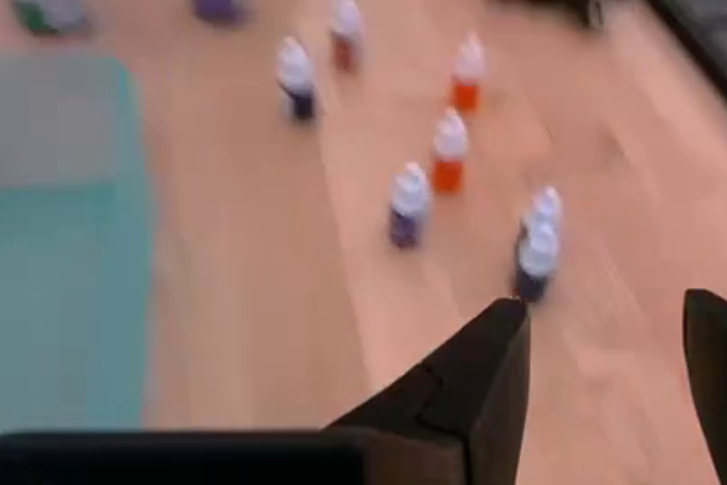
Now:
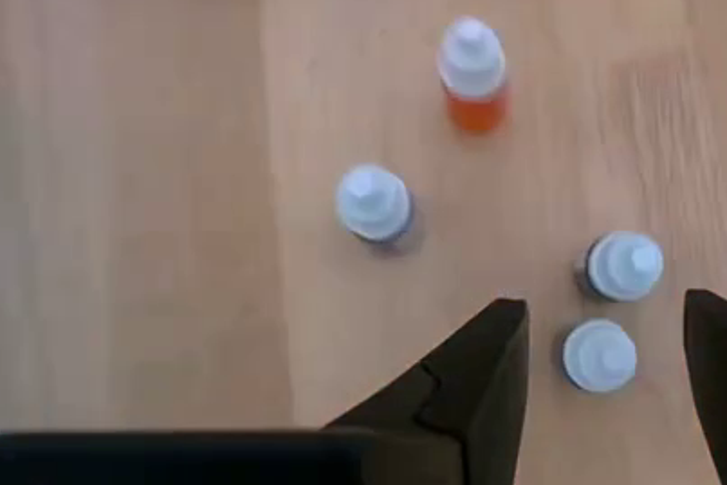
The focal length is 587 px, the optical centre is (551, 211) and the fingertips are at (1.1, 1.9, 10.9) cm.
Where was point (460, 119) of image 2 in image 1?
[440, 183]
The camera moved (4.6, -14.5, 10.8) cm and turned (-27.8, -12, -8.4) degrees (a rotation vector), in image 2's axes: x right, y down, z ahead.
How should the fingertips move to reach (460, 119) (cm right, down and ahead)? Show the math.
Match in image 1: (440, 183)
Lens distortion: small
Without the rotation = (440, 183) rotated by (27.8, 12, 8.4) degrees = (588, -141)
Disparity in y = -141 − 119 = -260 px
Pixels from centre = -141 − 211 = -352 px
Depth = (focal length × move down − pixels from centre × move ahead) / disparity = (587 × (-14.5) − (-352) × 10.8) / (-260) = (-8511.5 − (-3801.6)) / (-260) = -4709.9 / (-260) = 18.1 cm
Right of the camera = (x − centre x) × depth / focal length = (460 − 551) × 18.1 / 587 = -2.8 cm
Down from the camera = (y − centre y) × depth / focal length = (119 − 211) × 18.1 / 587 = -2.8 cm
From the fingertips = (right, down, depth) − fingertips = (-2.8, -2.8, 18.1) − (1.1, 1.9, 10.9) = (-3.9, -4.7, 7.2) cm
Between the fingers? no
